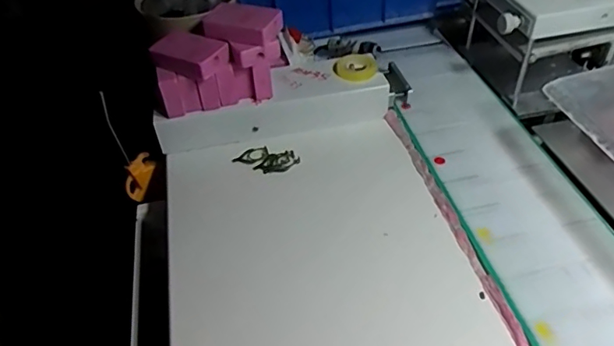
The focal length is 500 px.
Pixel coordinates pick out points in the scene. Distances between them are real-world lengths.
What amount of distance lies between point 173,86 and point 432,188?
0.273 m

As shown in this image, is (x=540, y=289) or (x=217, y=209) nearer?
(x=540, y=289)

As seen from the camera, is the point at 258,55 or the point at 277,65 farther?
the point at 277,65

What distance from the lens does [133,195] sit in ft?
1.863

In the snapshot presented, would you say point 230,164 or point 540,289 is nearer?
point 540,289

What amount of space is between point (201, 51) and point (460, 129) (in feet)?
0.924

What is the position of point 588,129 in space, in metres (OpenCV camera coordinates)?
(0.225, -0.035, 0.401)

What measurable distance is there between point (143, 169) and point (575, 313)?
0.441 meters

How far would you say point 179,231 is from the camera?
1.701 ft

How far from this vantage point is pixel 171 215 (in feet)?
1.689

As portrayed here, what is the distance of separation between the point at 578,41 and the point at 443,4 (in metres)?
0.227

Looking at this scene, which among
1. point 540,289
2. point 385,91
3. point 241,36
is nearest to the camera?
point 540,289

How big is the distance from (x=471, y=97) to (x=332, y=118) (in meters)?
0.165

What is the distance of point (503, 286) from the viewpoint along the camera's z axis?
0.399 meters

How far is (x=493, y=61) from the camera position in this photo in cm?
63.3

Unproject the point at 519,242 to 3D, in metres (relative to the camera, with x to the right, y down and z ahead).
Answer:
(0.180, 0.059, 0.426)

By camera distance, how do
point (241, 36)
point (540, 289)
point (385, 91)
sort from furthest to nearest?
point (385, 91)
point (241, 36)
point (540, 289)

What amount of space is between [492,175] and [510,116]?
0.356 feet

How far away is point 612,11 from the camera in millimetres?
508

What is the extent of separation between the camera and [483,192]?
0.469 meters

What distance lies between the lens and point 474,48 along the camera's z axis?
650 millimetres

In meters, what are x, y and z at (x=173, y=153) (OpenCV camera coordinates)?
(-0.144, -0.021, 0.541)

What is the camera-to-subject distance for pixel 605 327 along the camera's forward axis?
1.203ft
